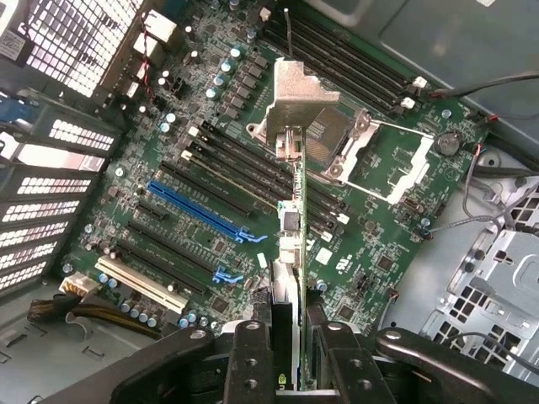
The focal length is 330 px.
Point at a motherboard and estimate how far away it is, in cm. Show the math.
Pixel: (180, 227)
Edge pixels: (124, 111), (410, 262)
Span in the image = √((410 − 124)² + (262 − 111)²) = 323 px
Actual span ≈ 29.5 cm
Depth = focal length × actual span ÷ span in the image = 330 × 29.5 ÷ 323 = 30.1 cm
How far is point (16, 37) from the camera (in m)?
0.156
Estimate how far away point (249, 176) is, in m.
0.297
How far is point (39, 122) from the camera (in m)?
0.189
